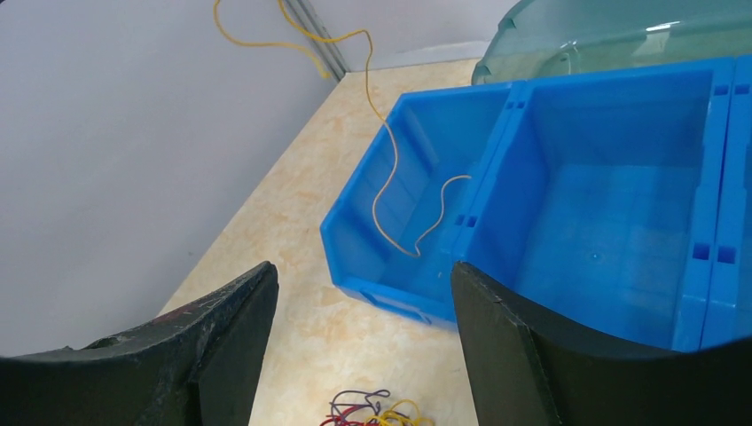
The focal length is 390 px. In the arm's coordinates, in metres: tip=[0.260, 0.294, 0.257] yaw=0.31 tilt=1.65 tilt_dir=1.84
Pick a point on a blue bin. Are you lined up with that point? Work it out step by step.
Blue bin: at (588, 230)
Spot straight below the gripper: below the picture
Error right in the picture ~ 0.117 m
Error up in the picture ~ 0.160 m
Picture right, in the arm's axes = (cos(yaw), sin(yaw)) = (cos(0.31), sin(0.31)) = (0.952, 0.305)
Picture up, in the arm's axes = (-sin(yaw), cos(yaw)) = (-0.305, 0.952)
Move = error right * picture right + error up * picture up = 0.117 * (0.952, 0.305) + 0.160 * (-0.305, 0.952) = (0.063, 0.188) m
New position = tip + move = (0.260, 0.294) + (0.063, 0.188) = (0.323, 0.482) m
Distance to move = sqrt(0.063**2 + 0.188**2) = 0.198 m
Lined up (within 0.02 m)? 0.198 >= 0.02, so no
